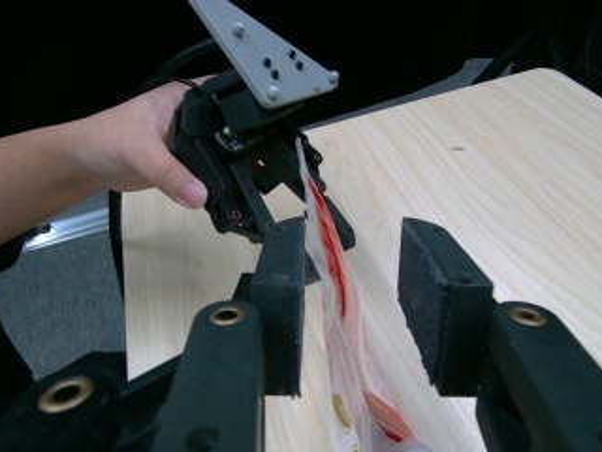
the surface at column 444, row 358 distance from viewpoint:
79 mm
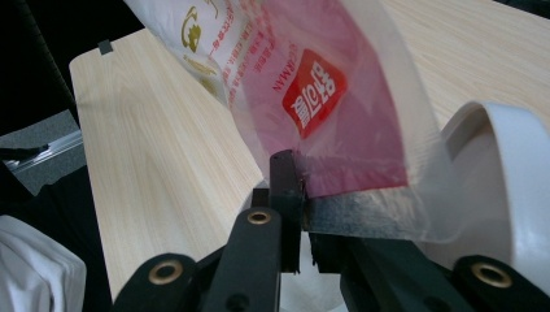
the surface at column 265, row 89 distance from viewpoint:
122 mm
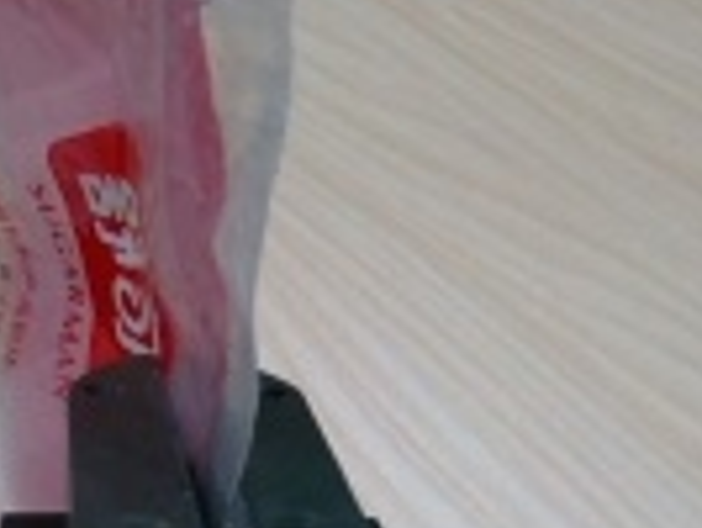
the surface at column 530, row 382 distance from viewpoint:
346 mm
